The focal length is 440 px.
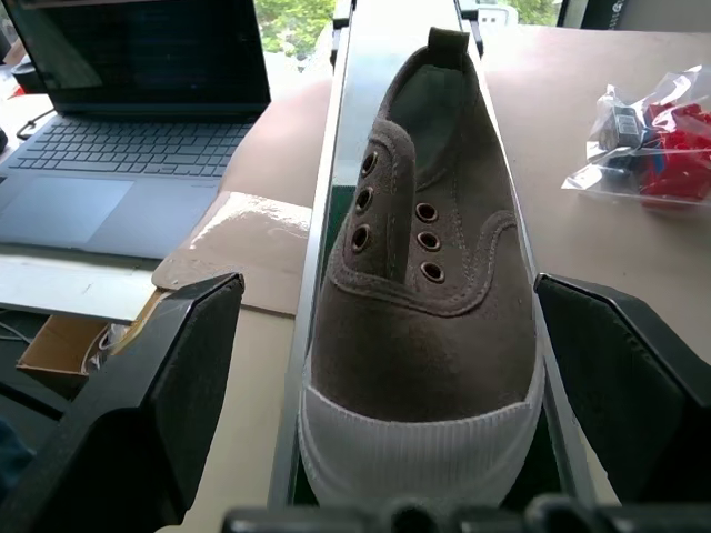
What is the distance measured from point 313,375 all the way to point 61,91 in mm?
623

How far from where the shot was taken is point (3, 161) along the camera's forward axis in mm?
516

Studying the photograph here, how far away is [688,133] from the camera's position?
0.26 m

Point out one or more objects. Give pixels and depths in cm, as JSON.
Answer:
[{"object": "shoe", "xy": [428, 301], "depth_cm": 10.9}]

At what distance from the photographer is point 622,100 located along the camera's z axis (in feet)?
1.09

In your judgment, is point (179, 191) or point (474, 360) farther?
point (179, 191)

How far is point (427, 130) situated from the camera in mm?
151

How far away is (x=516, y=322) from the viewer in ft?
0.36

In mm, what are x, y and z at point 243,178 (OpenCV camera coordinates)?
(-77, -62, 301)

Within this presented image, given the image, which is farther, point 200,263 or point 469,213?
point 200,263

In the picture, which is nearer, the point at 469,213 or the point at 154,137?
the point at 469,213

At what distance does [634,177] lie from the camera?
0.890 feet

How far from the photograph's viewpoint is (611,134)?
29.4 centimetres

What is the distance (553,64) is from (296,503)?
414 mm

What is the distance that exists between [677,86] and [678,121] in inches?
1.74

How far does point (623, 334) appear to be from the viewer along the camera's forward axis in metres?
0.07

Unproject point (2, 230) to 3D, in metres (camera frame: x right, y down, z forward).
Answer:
(-0.341, -0.036, 0.416)

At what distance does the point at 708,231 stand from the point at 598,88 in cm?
15.9
